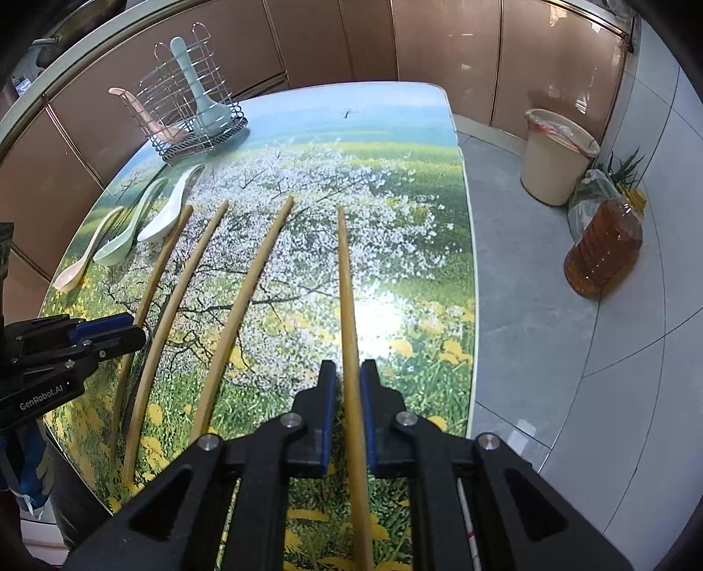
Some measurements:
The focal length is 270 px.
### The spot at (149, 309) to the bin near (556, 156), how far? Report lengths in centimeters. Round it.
97cm.

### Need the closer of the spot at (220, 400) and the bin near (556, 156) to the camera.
The spot at (220, 400).

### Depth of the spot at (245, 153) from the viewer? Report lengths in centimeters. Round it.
25cm.

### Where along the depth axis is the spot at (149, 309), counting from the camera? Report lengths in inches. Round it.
7in.

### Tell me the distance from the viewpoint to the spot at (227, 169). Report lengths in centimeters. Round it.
24cm.

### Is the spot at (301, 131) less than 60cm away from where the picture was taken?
Yes.

